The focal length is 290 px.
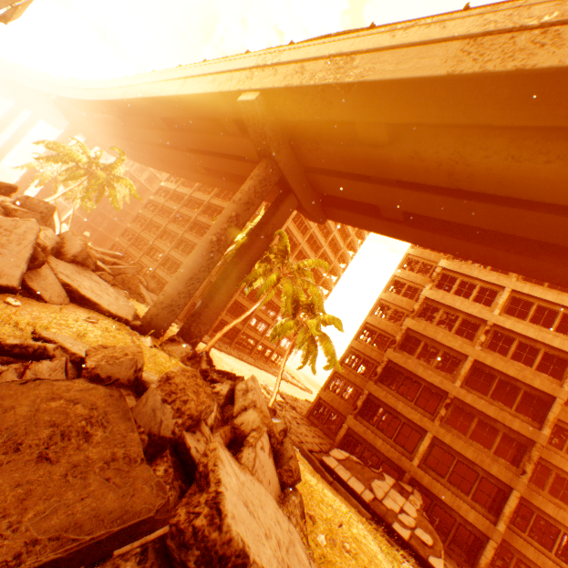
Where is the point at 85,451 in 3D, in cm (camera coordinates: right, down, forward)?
(-222, 187, 324)

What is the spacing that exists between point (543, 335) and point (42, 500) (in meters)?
25.8

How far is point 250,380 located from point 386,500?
40.3 ft

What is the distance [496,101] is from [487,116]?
1.98 ft

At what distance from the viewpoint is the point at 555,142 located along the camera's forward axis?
35.8 feet

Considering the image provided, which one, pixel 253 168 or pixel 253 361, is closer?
pixel 253 168

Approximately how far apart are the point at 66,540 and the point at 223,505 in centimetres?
192

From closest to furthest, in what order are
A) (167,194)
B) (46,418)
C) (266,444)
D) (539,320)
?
(46,418), (266,444), (539,320), (167,194)

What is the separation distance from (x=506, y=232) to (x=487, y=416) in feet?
40.0

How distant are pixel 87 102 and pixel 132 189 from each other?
16.4 meters

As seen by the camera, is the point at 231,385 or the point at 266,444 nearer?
the point at 266,444

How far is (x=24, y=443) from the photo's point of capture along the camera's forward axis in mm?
3062

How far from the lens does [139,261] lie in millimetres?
41902

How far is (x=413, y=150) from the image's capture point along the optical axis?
1396 cm

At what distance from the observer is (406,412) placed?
68.9ft

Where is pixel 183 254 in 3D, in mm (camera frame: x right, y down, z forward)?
(-13086, -3802, 37814)

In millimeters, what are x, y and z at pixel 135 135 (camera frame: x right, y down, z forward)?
(-18954, -18918, 36922)

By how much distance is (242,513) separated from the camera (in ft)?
13.4

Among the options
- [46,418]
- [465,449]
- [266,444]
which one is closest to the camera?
[46,418]

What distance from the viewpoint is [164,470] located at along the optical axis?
16.4ft

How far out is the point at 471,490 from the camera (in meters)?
17.8

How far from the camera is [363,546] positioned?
10.4 metres
